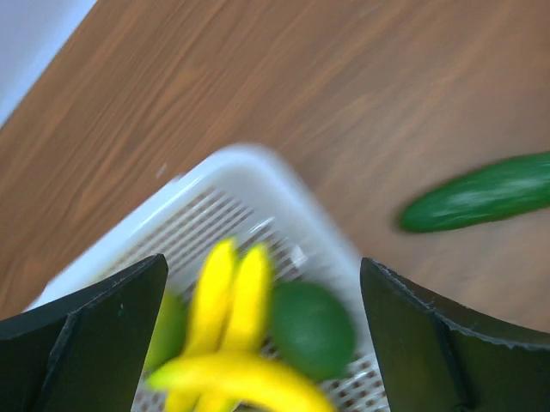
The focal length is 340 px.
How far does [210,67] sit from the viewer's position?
0.35m

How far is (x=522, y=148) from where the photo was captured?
286 millimetres

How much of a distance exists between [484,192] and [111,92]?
39.0cm

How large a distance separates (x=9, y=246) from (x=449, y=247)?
0.48 m

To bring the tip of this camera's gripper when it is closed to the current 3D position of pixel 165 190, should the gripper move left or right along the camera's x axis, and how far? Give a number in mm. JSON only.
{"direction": "left", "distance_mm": 73}

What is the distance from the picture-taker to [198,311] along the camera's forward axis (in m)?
0.28

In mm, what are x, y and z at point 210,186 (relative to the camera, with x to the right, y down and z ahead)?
(-50, -16, 240)

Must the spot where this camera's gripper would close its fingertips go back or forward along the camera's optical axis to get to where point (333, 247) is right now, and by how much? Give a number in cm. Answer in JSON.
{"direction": "forward", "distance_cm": 6.3}

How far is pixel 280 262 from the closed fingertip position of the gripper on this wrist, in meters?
0.17

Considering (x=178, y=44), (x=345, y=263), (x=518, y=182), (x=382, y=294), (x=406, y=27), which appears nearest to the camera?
(x=382, y=294)

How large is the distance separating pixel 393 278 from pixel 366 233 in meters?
0.20

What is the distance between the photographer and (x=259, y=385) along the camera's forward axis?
247mm

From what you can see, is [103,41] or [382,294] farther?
[103,41]

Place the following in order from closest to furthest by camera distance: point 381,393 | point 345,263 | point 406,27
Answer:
point 345,263
point 381,393
point 406,27

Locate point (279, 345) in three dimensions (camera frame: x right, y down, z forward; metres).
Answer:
(-0.001, 0.107, 0.260)

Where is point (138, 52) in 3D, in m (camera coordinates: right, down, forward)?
(-0.160, -0.176, 0.374)

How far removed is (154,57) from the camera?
369 millimetres

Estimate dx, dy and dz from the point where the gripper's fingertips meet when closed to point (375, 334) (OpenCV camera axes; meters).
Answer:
(0.044, 0.023, -0.024)

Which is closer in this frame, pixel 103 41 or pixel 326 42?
pixel 326 42

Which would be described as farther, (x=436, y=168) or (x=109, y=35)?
(x=109, y=35)

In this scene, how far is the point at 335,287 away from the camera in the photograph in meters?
0.26

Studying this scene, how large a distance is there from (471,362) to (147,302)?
107mm

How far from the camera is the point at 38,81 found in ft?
1.32

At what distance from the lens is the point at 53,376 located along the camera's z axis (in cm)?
7.4

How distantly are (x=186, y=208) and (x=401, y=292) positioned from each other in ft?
0.59

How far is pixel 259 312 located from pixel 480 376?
0.23 m

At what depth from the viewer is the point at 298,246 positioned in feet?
1.03
